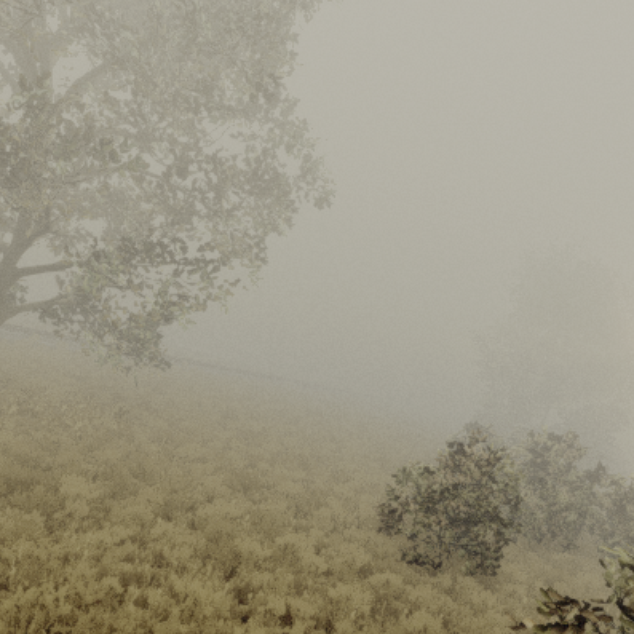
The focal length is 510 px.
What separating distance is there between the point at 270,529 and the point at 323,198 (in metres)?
11.1

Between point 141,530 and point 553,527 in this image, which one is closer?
point 141,530

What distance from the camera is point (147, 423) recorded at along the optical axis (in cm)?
1708

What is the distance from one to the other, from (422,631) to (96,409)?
1109 cm

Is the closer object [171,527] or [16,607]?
[16,607]

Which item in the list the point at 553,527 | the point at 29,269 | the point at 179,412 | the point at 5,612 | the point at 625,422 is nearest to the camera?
the point at 5,612

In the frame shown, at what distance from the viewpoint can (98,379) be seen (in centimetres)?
2180

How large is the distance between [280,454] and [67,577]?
450 inches

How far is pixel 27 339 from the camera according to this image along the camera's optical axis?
3018 centimetres

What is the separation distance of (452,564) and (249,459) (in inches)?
267

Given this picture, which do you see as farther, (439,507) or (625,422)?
(625,422)

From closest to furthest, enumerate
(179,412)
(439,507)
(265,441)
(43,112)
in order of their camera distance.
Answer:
(439,507), (43,112), (265,441), (179,412)

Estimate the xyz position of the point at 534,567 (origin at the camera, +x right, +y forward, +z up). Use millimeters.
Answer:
(5064, 10996, -5863)

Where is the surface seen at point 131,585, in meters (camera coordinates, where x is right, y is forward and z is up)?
(-2.63, 7.32, -3.88)

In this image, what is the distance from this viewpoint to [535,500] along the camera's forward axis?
1403 centimetres

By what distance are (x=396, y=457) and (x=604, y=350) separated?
30.7 metres

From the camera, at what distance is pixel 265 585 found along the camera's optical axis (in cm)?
763

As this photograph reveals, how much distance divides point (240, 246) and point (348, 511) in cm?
850
